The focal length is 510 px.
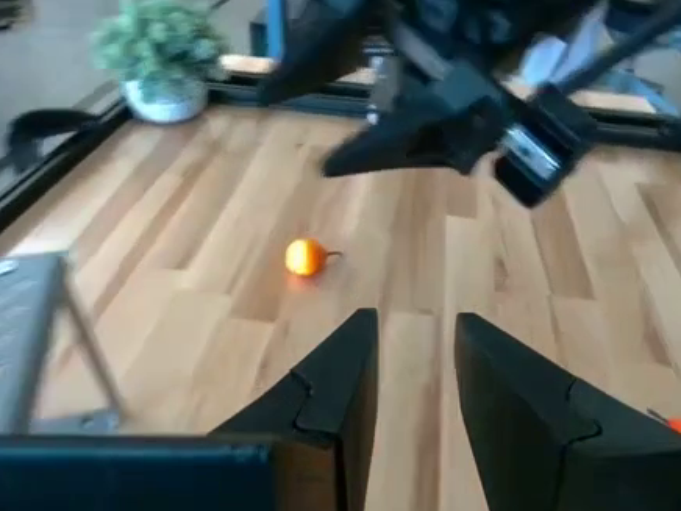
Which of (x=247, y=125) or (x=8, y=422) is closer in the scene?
(x=8, y=422)

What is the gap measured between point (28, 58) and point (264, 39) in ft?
6.632

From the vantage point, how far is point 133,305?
16.38 inches

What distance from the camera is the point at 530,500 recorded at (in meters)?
0.067

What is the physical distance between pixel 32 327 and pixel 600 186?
567mm

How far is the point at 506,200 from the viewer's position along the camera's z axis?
1.779 feet

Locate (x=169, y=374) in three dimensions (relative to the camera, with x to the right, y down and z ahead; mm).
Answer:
(-120, 84, 365)

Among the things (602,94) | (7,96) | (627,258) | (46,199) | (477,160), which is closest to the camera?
(477,160)

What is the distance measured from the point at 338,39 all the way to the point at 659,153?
0.575 m

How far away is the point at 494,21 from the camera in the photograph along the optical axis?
219 millimetres

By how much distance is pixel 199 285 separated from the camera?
17.11 inches

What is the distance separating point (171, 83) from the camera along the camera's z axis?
595mm

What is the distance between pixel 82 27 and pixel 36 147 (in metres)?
3.731

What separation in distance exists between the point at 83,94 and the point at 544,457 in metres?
3.251

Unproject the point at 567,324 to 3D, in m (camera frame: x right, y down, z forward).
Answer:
(0.187, 0.057, 0.405)

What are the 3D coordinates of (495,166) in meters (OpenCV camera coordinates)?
(0.077, -0.044, 0.247)

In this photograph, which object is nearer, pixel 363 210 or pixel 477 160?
pixel 477 160

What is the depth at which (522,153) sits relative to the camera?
0.740ft

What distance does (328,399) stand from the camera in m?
0.068

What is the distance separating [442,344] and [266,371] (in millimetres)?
134

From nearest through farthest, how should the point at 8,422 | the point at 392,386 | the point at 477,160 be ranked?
the point at 8,422
the point at 477,160
the point at 392,386

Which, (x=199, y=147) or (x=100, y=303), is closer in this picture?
(x=100, y=303)

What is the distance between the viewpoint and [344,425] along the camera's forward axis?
61mm
